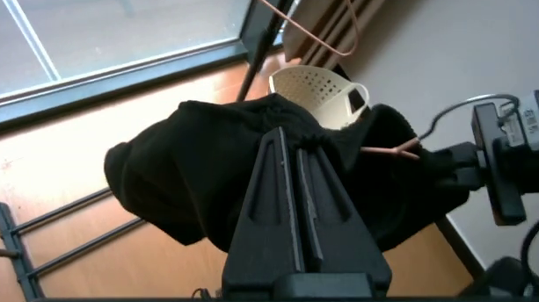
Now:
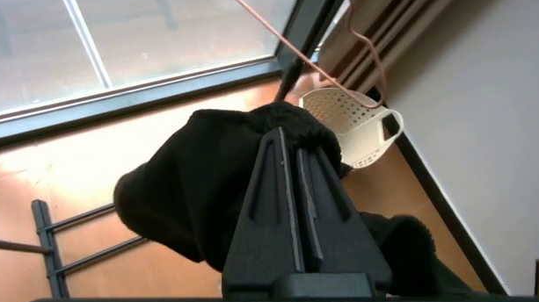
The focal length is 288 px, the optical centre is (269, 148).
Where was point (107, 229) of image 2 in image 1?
[80, 226]
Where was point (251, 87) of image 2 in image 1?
[218, 71]
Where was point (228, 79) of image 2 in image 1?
[193, 64]
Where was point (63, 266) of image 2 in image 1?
[35, 268]
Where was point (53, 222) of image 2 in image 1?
[17, 224]
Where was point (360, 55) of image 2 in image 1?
[321, 37]
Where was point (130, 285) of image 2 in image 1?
[111, 279]
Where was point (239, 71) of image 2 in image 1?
[205, 55]
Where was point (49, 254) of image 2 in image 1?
[17, 257]
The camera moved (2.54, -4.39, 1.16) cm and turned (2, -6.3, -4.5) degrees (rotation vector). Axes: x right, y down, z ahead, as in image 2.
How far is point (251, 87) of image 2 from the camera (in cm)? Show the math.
Same point in image 1: (218, 71)
Lens distortion: small
With the camera's turn undone = (218, 71) rotated by (-2, 6.3, 4.5) degrees = (256, 80)
Disparity in y = 80 - 87 = -7 px, too small to triangulate
Depth by eye: about 165.9 cm
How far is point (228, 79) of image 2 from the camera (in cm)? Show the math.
Same point in image 1: (193, 64)
Lens distortion: small
With the camera's turn undone = (193, 64) rotated by (-2, 6.3, 4.5) degrees = (233, 72)
Disparity in y = 72 - 79 = -7 px, too small to triangulate
Depth by eye: about 155.4 cm
